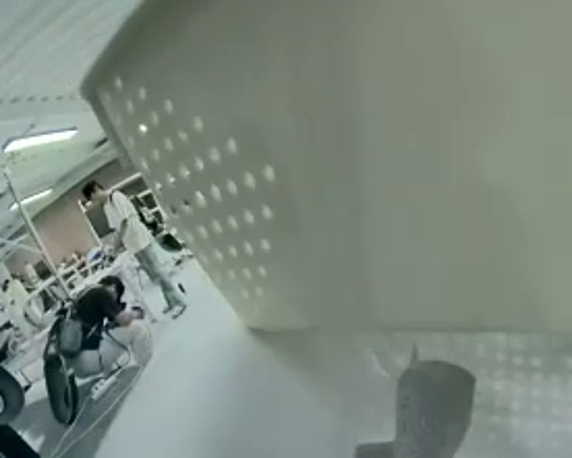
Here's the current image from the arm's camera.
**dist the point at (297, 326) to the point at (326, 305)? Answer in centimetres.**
2.7

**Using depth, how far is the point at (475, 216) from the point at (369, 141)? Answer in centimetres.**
3.5

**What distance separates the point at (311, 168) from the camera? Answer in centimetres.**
10.0

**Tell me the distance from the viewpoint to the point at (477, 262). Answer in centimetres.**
8.1

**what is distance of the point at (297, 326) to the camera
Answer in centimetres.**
14.9

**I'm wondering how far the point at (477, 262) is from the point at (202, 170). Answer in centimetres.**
10.3

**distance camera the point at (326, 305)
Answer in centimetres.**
12.9

